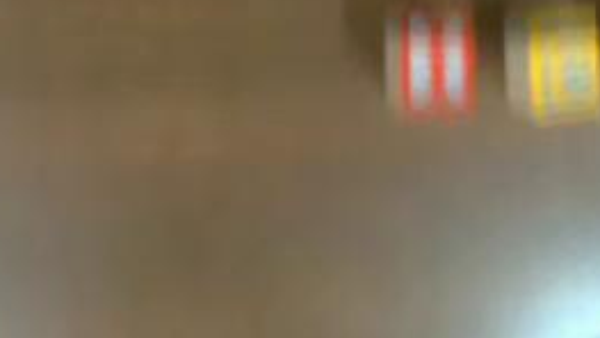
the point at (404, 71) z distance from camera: 0.33 metres.
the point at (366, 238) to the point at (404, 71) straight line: 0.08 metres.
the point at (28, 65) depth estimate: 0.32 metres.
